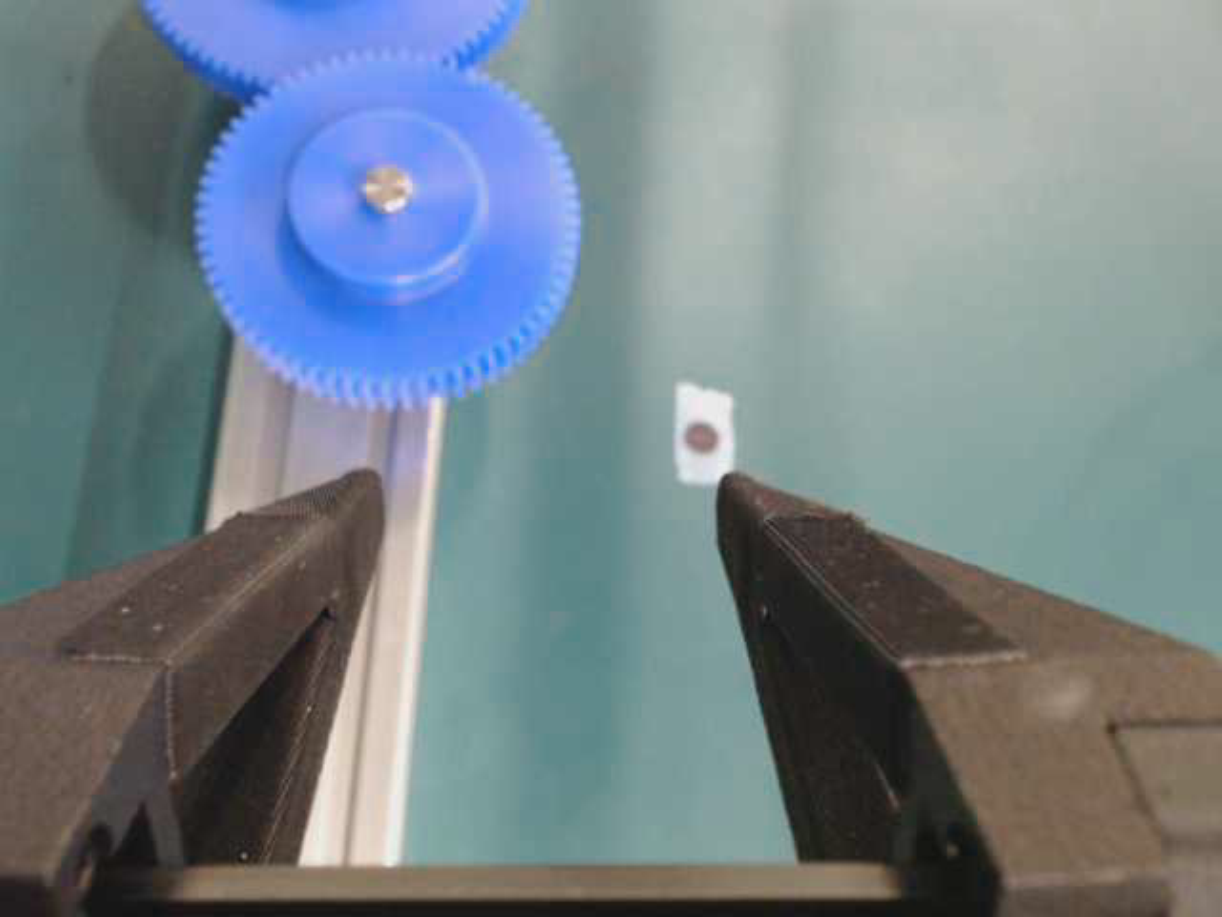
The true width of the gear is 0.099 m.
